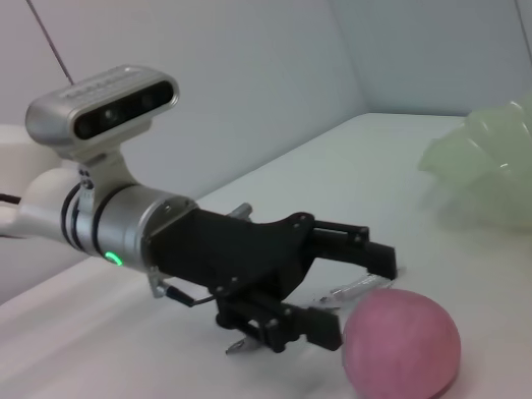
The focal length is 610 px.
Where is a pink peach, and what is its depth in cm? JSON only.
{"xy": [400, 345], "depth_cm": 32.1}
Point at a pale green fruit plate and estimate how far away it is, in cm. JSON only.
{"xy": [529, 156], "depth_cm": 57.6}
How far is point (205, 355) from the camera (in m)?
0.473
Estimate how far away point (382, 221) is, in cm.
58.3
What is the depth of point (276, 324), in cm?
33.0
